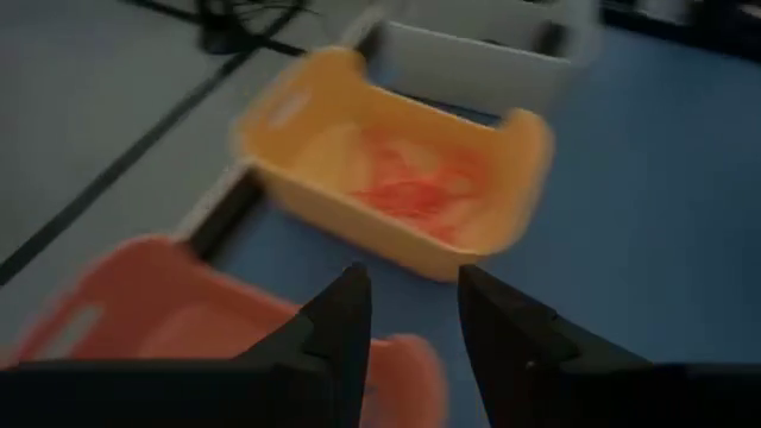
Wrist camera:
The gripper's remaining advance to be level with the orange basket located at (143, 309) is 11.7cm.
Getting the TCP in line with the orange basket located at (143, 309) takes 16.7cm left and 8.6cm down.
